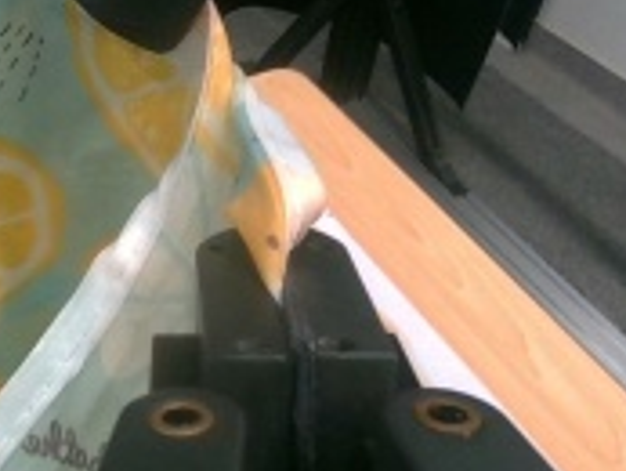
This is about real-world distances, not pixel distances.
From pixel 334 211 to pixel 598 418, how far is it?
0.238 m

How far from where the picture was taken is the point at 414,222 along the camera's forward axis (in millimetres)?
647

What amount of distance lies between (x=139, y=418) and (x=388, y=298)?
497 mm

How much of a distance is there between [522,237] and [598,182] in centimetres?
26.3

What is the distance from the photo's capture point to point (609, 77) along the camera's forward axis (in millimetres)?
1875

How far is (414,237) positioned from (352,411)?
1.832ft

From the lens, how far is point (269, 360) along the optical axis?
8.1 centimetres

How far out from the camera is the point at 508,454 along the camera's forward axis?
68 mm

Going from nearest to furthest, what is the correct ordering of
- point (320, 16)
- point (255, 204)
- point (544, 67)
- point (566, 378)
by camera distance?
point (255, 204) → point (566, 378) → point (320, 16) → point (544, 67)

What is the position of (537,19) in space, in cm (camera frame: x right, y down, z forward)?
(52.5, -51.5, 198.8)

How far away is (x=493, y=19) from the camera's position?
149.7cm

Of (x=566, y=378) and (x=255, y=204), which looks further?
(x=566, y=378)

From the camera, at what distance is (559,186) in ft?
5.541

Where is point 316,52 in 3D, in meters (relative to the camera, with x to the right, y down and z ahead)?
(0.001, -0.405, 1.773)

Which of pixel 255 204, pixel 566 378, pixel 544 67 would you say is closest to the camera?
pixel 255 204

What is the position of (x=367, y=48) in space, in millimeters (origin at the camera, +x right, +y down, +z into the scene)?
(108, -396, 1717)

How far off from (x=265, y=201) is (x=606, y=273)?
152.3 centimetres

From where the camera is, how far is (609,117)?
186.4 centimetres

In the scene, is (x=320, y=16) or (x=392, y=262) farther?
(x=320, y=16)

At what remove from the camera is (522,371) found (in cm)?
56.1

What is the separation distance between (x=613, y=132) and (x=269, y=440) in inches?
74.36

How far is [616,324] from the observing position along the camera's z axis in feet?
4.758
